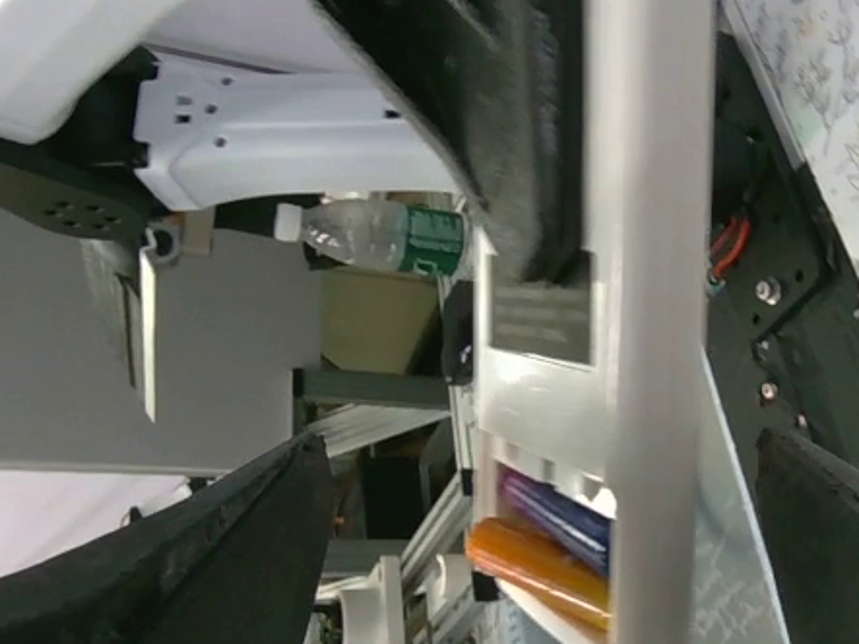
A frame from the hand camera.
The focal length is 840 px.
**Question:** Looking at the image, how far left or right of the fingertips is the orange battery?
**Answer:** 0.005 metres to the left

